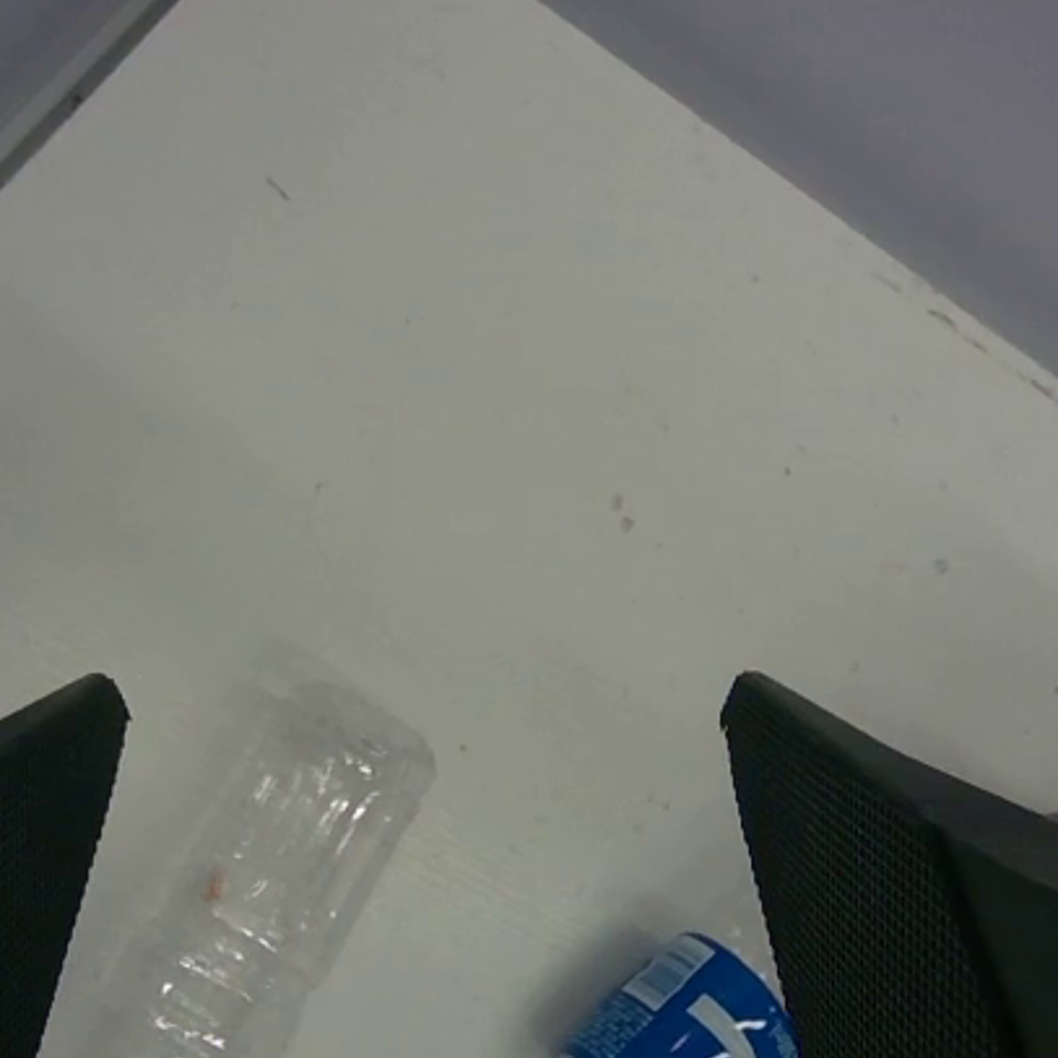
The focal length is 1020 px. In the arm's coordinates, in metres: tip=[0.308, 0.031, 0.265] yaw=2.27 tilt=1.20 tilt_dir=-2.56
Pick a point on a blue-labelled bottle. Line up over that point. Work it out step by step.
Blue-labelled bottle: at (684, 1054)
Going straight down, the gripper lands at: (231, 867)
Gap right in the picture: about 0.154 m
Gap up in the picture: about -0.064 m
Picture right, in the arm's axes = (cos(yaw), sin(yaw)) = (cos(2.27), sin(2.27)) = (-0.644, 0.765)
Picture up, in the arm's axes = (-sin(yaw), cos(yaw)) = (-0.765, -0.644)
Move = gap right * picture right + gap up * picture up = 0.154 * (-0.644, 0.765) + (-0.064) * (-0.765, -0.644) = (-0.050, 0.159) m
New position = tip + move = (0.308, 0.031) + (-0.050, 0.159) = (0.258, 0.190) m
Distance to move = sqrt((-0.050)^2 + 0.159^2) = 0.167 m
Lined up before moving (within 0.02 m)? 0.167 >= 0.02, so no
